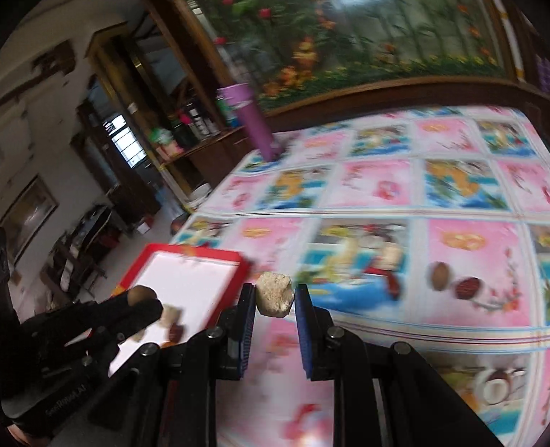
If I drew a straight line from the pale rough chunk at (274, 294) to the point at (168, 135), how long would it be in mm?
Best guess: 2054 mm.
Find the depth of the point at (455, 175). Measure in mm.
I'd say 237 mm.
What distance is the pale rough chunk at (274, 294) from the camera at in mm?
114 mm or so.
Which has the lower depth value, the point at (338, 219) or the brown nut at (440, 275)?
The brown nut at (440, 275), I think.
How far does the point at (168, 135) lie from the point of view of this shot in mm?
Depth: 1725 mm.
Report the point-to-point distance between the point at (393, 164) and the brown nut at (440, 275). Measure in mm.
I'd say 229 mm.
I need to know which is nearer the camera, the point at (393, 164) or the point at (112, 252).
It looks like the point at (393, 164) is nearer.
Calculate the distance from the point at (148, 203) to the point at (338, 219). Measure in mm.
Close to 3779 mm.
